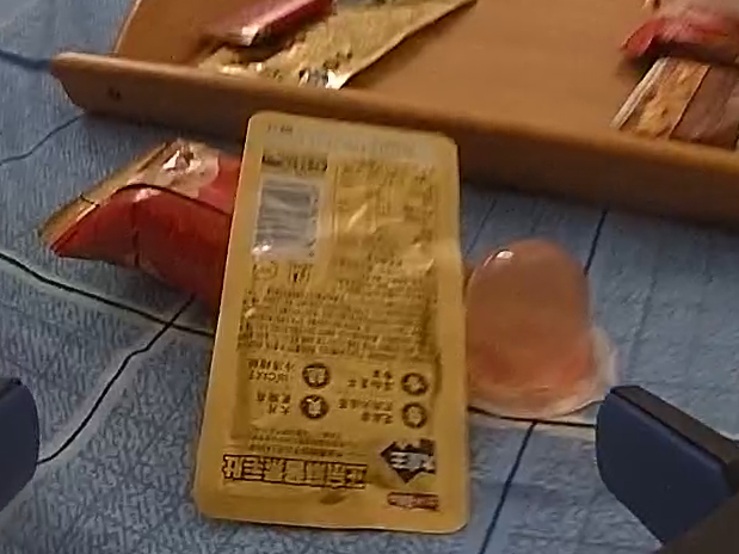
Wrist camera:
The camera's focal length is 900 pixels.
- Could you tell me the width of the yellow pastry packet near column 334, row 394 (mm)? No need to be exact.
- The yellow pastry packet near column 334, row 394: about 63 millimetres.
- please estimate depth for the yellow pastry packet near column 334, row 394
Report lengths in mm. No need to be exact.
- 211 millimetres, roughly.
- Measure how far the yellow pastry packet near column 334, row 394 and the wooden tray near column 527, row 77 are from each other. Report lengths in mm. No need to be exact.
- Around 183 millimetres.
